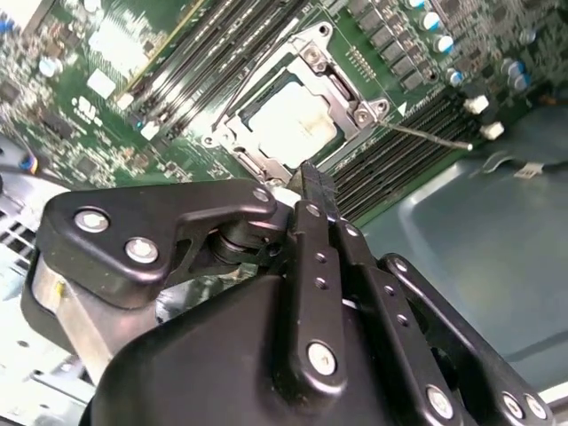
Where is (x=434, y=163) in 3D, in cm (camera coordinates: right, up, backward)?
(10.0, 3.1, -23.0)

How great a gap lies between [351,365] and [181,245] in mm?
53

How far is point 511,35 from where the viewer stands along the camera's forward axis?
19.1 cm

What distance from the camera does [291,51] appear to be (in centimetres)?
19.5

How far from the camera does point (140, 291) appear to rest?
0.221ft

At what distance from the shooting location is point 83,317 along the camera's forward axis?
6.7 centimetres

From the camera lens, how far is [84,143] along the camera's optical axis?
0.743 ft

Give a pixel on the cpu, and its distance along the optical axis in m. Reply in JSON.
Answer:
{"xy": [288, 123], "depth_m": 0.210}

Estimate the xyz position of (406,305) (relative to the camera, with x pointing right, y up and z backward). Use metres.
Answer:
(0.032, -0.024, -0.091)

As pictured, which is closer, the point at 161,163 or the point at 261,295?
the point at 261,295

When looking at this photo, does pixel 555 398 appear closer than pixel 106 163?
Yes

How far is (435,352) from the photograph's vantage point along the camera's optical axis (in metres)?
0.10

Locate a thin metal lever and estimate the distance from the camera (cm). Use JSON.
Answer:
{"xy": [430, 137], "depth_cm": 21.7}

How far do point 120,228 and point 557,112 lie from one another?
235 mm

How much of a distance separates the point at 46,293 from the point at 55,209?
19 millimetres

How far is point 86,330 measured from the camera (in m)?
0.07

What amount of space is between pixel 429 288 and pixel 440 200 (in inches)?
5.23

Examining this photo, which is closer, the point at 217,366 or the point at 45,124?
the point at 217,366

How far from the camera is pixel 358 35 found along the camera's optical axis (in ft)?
0.63
